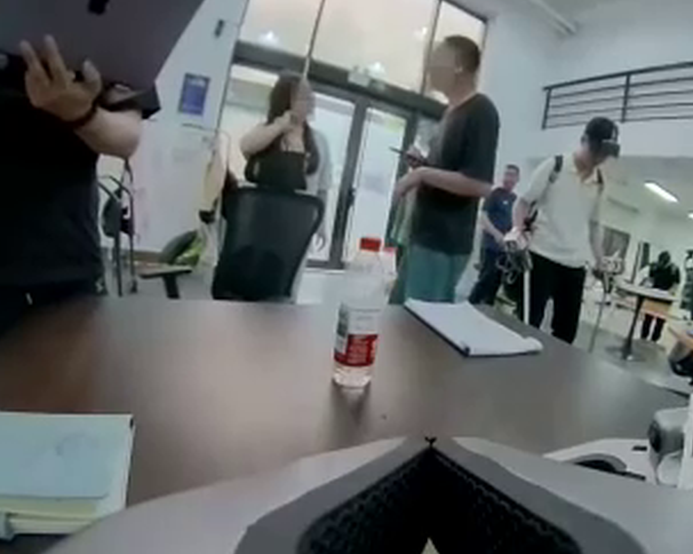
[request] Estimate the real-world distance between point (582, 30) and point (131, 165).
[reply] 6.29 meters
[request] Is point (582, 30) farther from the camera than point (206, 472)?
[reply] yep
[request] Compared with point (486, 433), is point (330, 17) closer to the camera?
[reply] nope
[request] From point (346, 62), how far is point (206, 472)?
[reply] 4.62 meters
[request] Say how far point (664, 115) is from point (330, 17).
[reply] 4.36 meters
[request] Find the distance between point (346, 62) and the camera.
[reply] 3.95 meters
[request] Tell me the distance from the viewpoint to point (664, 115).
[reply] 2.83 meters
